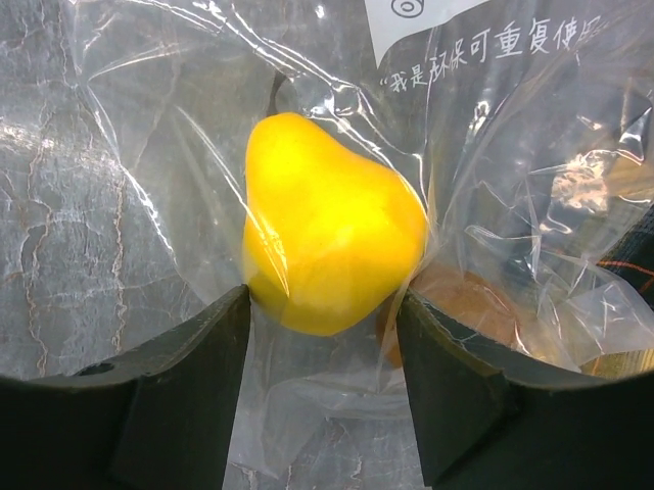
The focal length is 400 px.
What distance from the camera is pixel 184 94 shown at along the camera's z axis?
0.172 metres

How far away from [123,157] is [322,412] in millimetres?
166

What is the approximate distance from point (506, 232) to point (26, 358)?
0.798ft

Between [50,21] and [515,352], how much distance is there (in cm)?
20.1

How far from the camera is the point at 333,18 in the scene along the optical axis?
0.175 meters

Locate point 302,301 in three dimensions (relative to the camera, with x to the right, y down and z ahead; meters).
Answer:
(-0.008, 0.019, 0.134)

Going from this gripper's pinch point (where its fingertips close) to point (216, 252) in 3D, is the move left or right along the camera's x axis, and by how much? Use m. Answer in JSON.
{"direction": "left", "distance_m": 0.051}

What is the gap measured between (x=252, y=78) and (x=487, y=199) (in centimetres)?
12.8

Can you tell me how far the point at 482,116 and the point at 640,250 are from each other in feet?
0.334

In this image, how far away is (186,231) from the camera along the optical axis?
18.6 cm

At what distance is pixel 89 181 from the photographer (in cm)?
17.4

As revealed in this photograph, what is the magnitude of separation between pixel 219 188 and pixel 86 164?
0.057 meters

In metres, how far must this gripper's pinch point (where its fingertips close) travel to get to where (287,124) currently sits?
0.065

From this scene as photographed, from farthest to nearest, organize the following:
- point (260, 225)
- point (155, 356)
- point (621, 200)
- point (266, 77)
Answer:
point (621, 200)
point (266, 77)
point (260, 225)
point (155, 356)

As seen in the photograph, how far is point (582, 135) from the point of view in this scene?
0.202 m

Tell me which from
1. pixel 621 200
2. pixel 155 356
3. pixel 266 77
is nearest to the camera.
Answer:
pixel 155 356

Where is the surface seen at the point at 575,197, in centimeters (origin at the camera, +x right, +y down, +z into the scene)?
(12.8, -2.5, 20.4)

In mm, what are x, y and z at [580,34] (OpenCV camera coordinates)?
(125, -104, 194)

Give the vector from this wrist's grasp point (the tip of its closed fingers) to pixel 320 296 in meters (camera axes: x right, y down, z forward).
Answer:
(0.000, 0.000, -0.017)

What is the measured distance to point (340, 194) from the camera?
0.135 m

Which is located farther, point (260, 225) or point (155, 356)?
point (260, 225)

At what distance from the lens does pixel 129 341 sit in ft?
0.636

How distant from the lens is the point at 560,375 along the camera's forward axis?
69mm

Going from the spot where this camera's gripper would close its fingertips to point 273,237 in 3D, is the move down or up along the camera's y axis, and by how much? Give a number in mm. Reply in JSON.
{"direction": "up", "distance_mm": 20}

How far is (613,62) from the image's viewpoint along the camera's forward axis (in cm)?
20.0

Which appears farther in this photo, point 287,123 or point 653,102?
point 653,102
